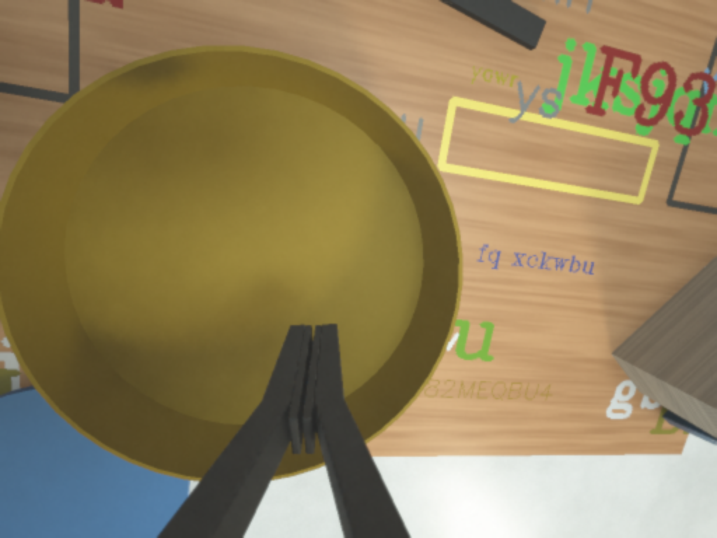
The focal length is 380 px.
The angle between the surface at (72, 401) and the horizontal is 88°.
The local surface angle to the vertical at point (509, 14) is 90°.
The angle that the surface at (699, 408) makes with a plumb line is 1°.
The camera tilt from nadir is 17°.
